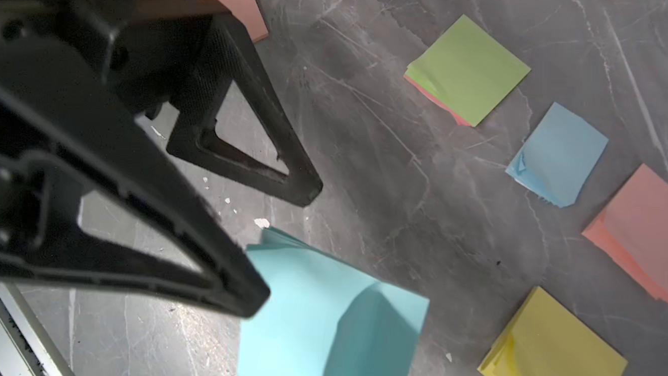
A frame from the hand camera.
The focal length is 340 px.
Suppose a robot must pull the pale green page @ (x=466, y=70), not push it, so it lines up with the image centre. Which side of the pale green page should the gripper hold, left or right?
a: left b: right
a
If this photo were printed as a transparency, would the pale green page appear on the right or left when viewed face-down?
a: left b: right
a
